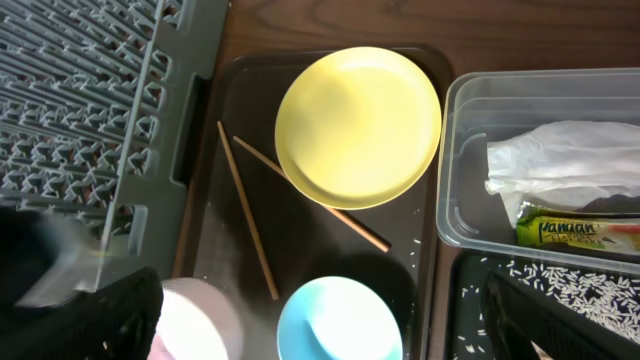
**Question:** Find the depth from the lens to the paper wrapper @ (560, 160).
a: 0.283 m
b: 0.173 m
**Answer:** a

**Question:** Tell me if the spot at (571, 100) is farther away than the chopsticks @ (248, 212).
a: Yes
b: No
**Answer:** b

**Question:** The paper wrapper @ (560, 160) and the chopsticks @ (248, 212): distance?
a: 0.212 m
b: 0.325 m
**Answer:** b

